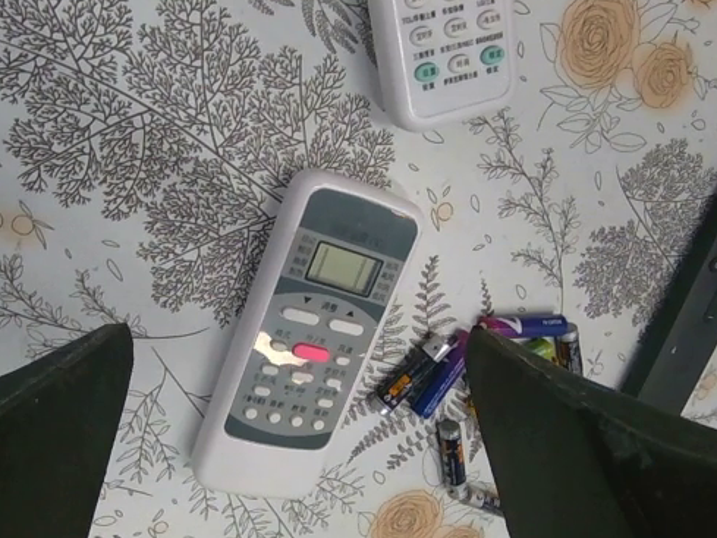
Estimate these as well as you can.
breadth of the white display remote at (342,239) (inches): 2.0
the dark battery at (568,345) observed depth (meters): 0.270
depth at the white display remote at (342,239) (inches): 8.1
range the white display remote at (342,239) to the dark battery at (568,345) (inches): 5.3
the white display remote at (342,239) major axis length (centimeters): 13.2
